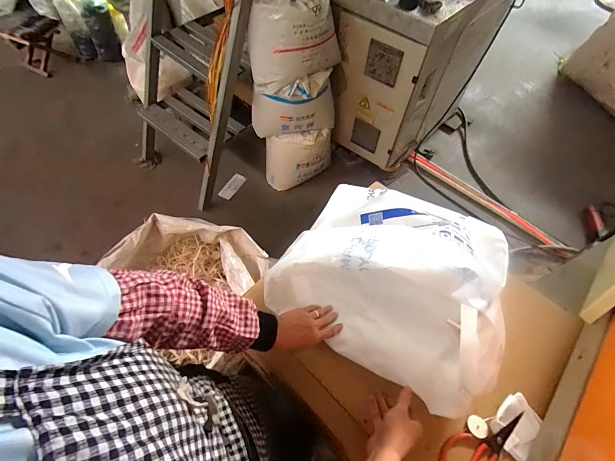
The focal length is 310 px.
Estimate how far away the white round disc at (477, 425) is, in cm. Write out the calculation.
Endpoints: (477, 415), (477, 438)
Actual span ≈ 4.5 cm
Apparent span = 438 - 415 = 23 px
Depth = focal length * actual span / apparent span = 310 * 4.5 / 23 = 60.7 cm
